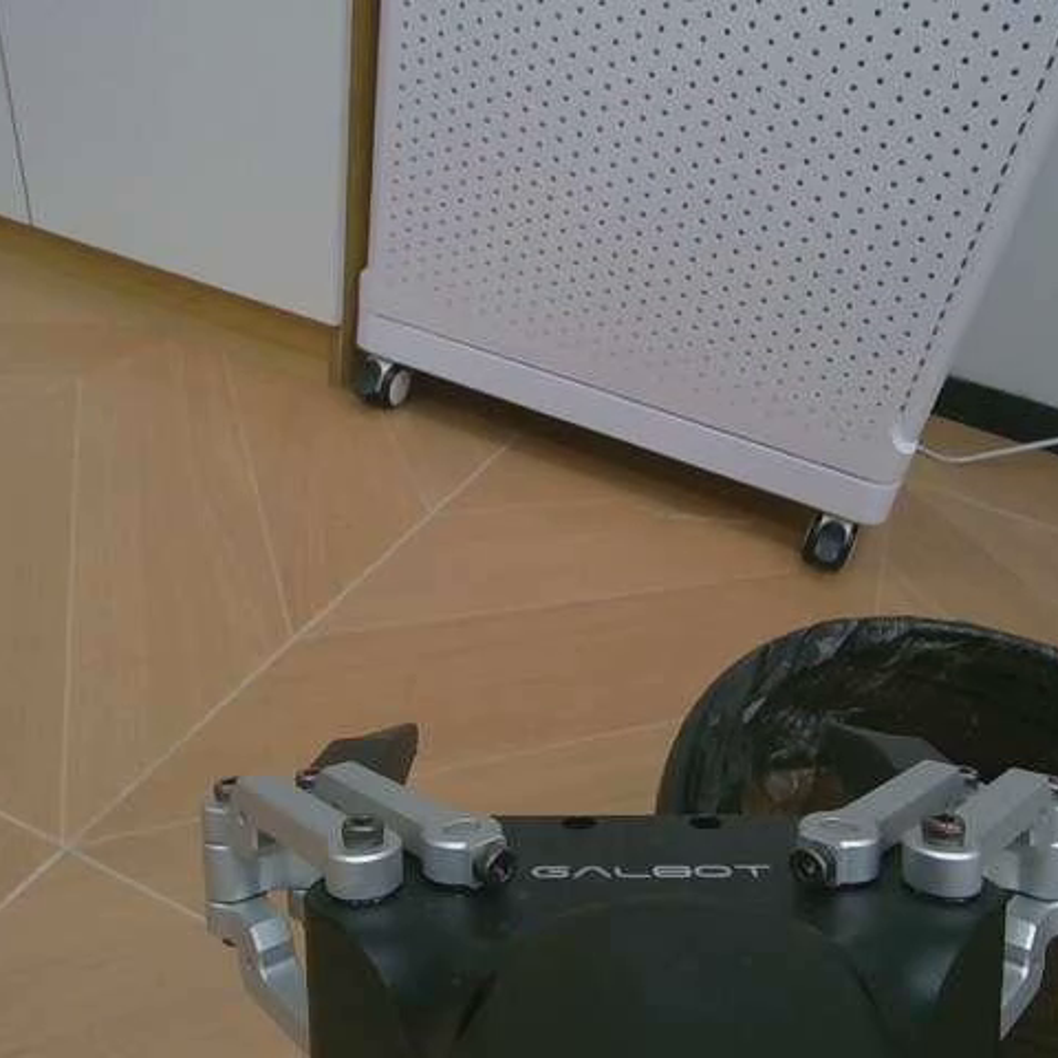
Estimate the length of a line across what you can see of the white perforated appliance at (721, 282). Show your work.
Actual span ≈ 56.2 cm
Edge pixels: (362, 282), (981, 282)
Apparent span = 981 - 362 = 619 px
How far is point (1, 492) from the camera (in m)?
0.690
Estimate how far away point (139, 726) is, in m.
0.528
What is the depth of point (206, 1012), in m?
0.402
